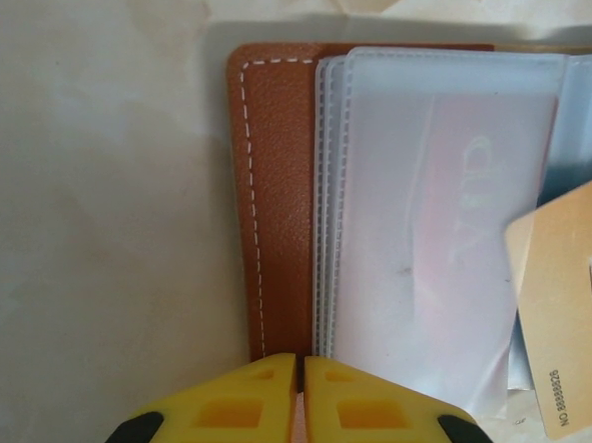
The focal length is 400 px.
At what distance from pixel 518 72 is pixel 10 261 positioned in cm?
10.5

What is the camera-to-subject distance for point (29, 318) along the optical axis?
0.233 feet

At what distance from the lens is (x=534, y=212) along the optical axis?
96 millimetres

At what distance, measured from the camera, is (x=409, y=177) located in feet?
0.270

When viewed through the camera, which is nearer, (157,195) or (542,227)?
(157,195)

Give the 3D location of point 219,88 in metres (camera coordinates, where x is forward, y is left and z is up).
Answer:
(0.073, 0.014, 0.024)

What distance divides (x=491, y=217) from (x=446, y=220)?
13mm

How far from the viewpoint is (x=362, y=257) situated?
8.5cm

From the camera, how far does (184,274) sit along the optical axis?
80 mm

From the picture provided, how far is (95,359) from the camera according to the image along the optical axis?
78 mm

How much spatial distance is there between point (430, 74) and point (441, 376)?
75mm

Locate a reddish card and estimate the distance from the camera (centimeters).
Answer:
[465, 187], 8.7 centimeters

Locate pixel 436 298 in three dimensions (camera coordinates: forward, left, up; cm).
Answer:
(9.4, -3.4, -1.9)

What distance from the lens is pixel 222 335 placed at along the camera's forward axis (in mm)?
87

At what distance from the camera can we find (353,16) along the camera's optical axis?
0.078 m

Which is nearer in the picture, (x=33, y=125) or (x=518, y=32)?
(x=33, y=125)

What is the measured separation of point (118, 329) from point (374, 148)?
62 mm

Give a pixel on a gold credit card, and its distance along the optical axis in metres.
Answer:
(575, 306), 0.108 metres

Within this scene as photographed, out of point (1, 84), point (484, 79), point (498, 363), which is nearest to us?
point (1, 84)
